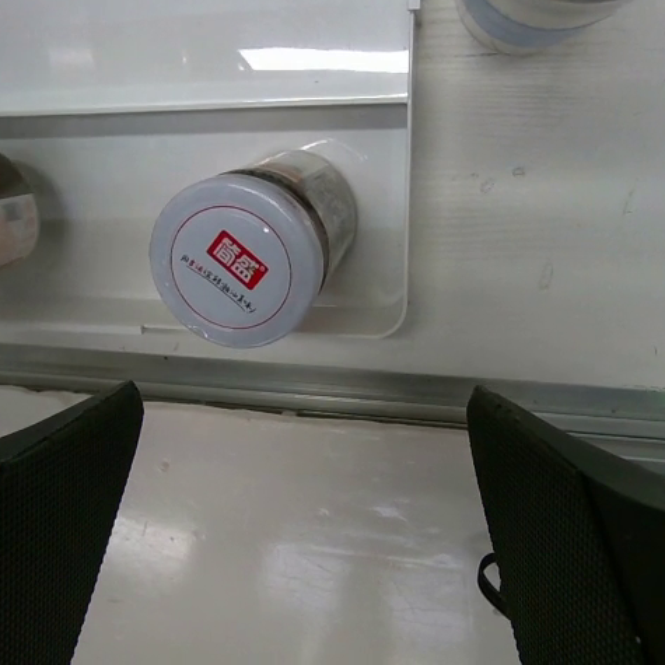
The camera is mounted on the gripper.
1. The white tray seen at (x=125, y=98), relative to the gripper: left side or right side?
Left.
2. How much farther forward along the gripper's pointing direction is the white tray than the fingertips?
7.1 inches.
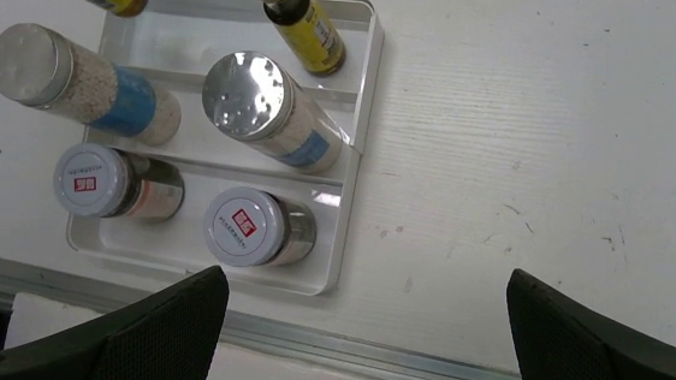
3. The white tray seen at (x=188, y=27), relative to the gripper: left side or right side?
Left.
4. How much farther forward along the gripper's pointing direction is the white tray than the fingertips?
14.8 inches.
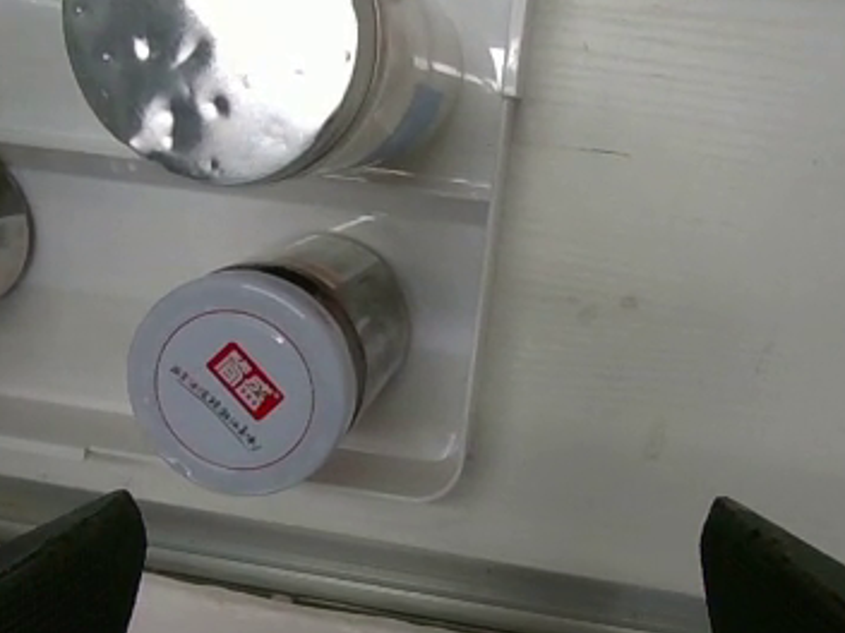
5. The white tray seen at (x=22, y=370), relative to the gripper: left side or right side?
Left.
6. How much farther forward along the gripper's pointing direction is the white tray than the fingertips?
6.3 inches.
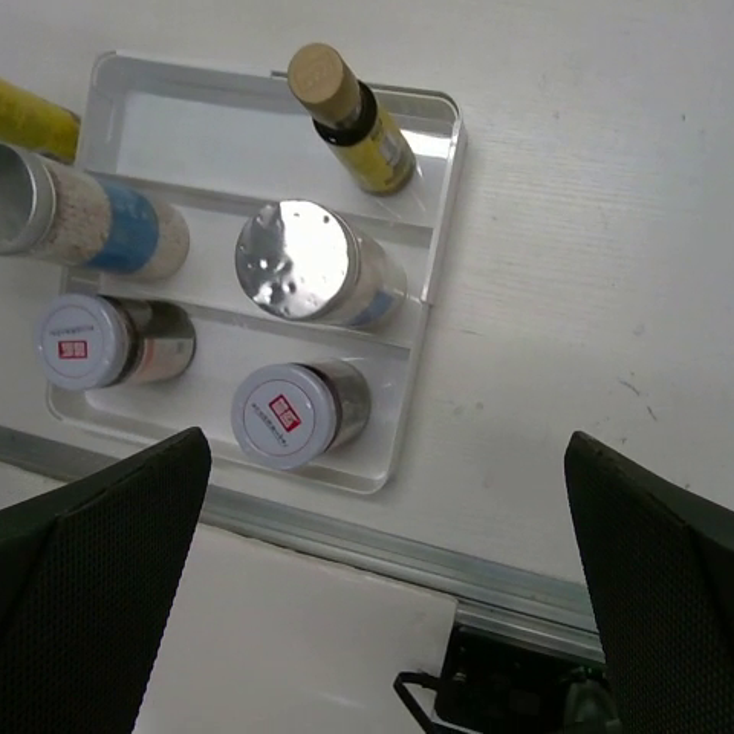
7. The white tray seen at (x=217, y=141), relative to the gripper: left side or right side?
Left.
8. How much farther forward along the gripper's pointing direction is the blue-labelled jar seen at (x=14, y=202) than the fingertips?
7.1 inches.
